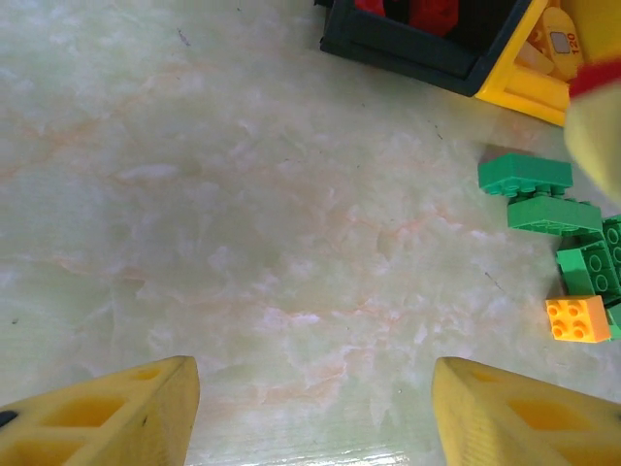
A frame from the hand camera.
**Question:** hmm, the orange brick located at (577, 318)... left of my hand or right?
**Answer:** right

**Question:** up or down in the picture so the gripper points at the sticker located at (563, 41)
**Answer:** up

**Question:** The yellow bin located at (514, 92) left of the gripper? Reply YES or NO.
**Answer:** NO.

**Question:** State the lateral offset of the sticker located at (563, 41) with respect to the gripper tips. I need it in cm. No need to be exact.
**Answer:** right 20

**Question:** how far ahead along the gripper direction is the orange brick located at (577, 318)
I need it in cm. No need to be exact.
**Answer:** 15

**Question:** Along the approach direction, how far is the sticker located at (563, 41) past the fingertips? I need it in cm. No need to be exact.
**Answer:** 28

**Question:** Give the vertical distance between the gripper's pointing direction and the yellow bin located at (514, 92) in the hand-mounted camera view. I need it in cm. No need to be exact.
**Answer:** up 3

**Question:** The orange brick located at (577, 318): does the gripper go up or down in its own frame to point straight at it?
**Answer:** down

